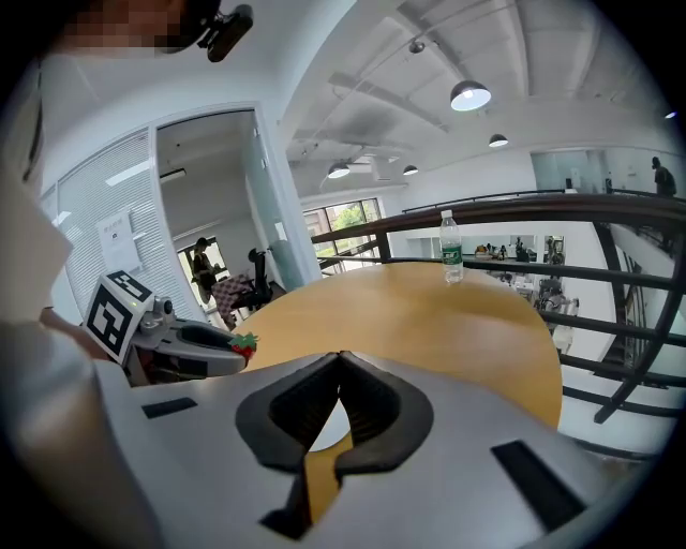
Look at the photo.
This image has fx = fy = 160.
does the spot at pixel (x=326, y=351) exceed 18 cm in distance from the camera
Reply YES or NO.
YES
